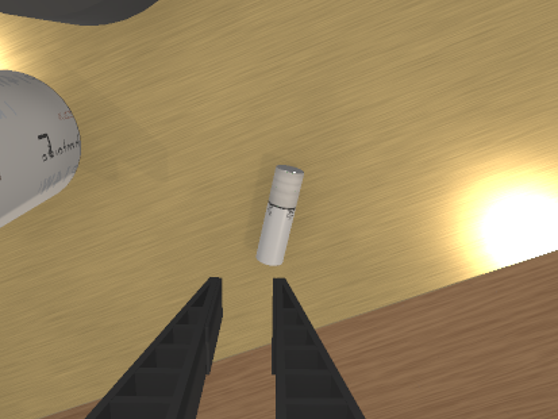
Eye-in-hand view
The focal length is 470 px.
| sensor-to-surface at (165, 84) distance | 22.6 cm |
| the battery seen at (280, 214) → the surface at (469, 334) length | 106.1 cm |
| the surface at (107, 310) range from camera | 26.4 cm |
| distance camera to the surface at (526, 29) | 21.6 cm |
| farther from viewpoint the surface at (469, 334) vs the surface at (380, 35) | the surface at (469, 334) |
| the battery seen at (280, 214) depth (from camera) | 23.0 cm |
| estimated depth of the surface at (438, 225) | 24.7 cm |
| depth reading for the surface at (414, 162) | 23.6 cm |
